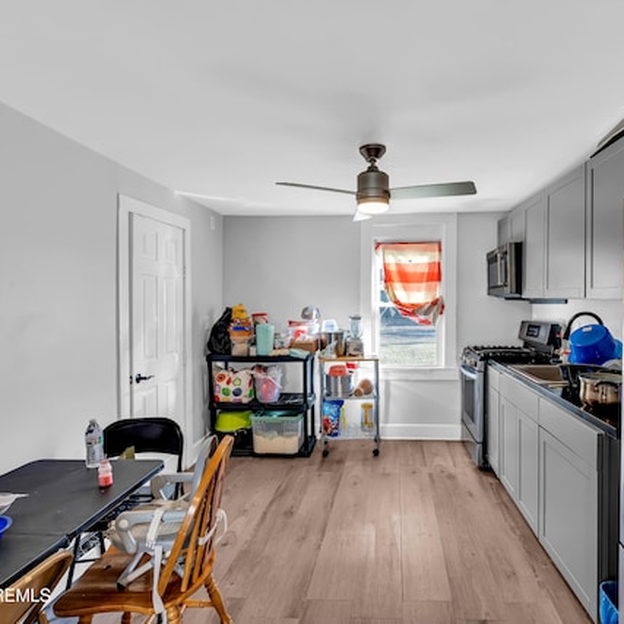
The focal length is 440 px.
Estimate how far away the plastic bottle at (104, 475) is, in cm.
176.9
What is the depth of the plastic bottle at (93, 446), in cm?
193.8
